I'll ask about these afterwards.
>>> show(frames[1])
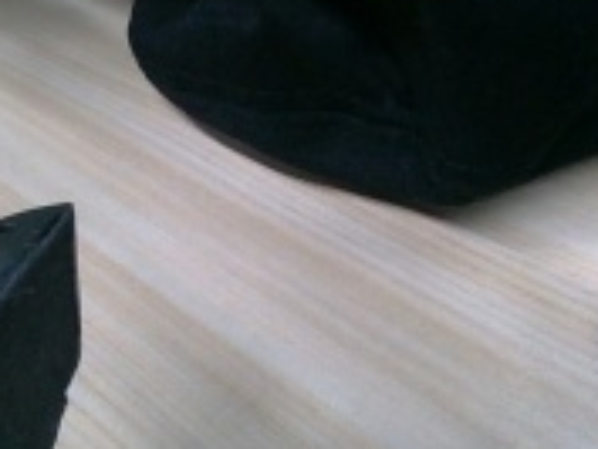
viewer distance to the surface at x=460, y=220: 6 in
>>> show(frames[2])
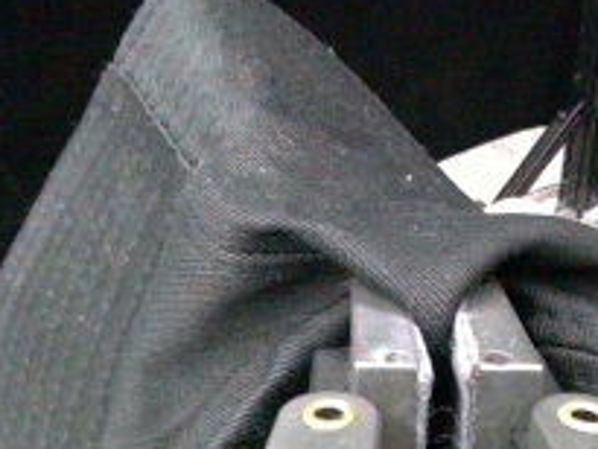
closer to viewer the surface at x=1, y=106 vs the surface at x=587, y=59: the surface at x=1, y=106
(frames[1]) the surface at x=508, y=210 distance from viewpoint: 6 in
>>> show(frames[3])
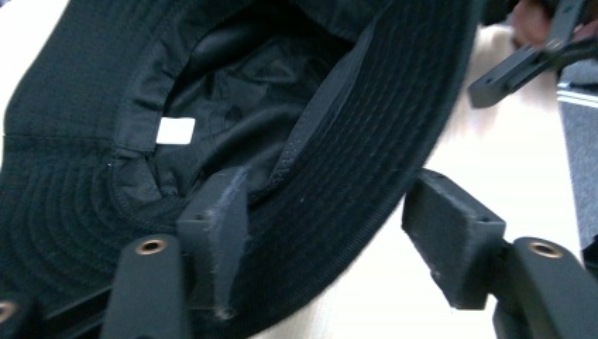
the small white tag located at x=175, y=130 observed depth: 10 in
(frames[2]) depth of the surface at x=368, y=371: 3 in
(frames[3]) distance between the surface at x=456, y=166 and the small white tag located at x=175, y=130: 9 in
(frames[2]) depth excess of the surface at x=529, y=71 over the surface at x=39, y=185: 12 in
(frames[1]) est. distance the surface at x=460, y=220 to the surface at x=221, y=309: 2 in
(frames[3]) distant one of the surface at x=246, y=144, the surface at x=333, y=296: the surface at x=246, y=144
